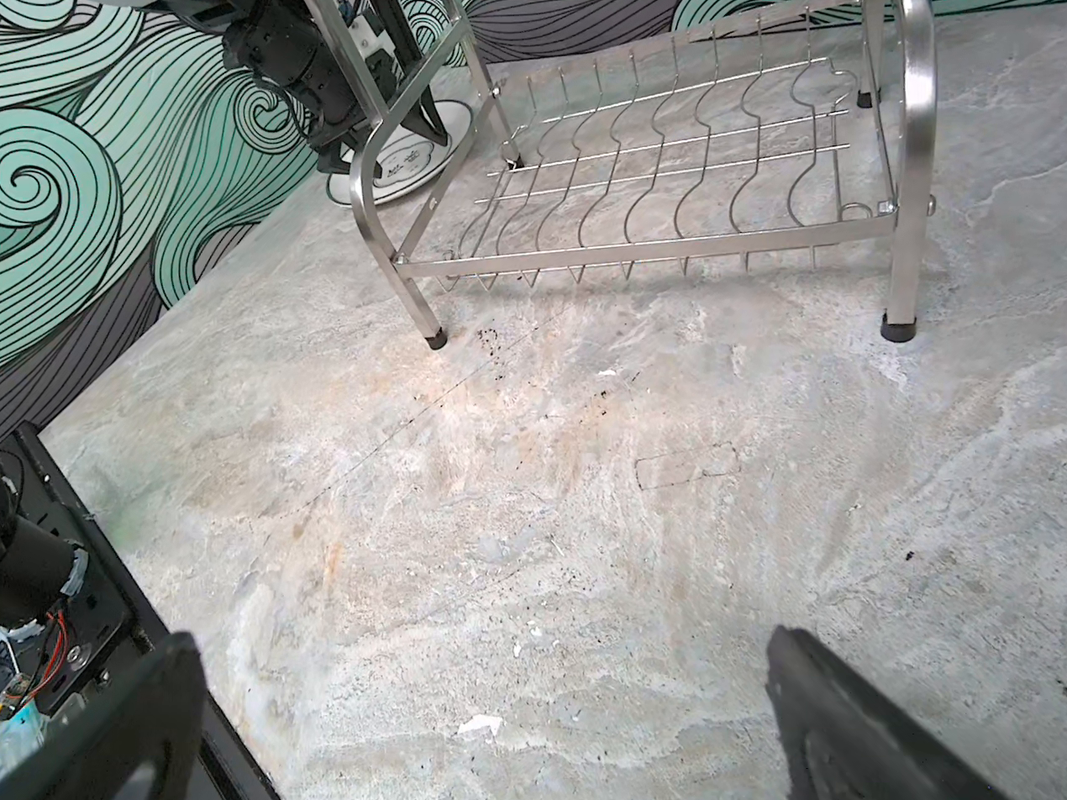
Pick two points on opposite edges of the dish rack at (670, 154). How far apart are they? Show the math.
True span ≈ 32.9 cm
Edges: (357, 94), (936, 94)
Span in pixels = 936 - 357 = 579 px
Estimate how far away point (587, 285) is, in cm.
44.3
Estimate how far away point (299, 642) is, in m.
0.342
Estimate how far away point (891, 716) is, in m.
0.073
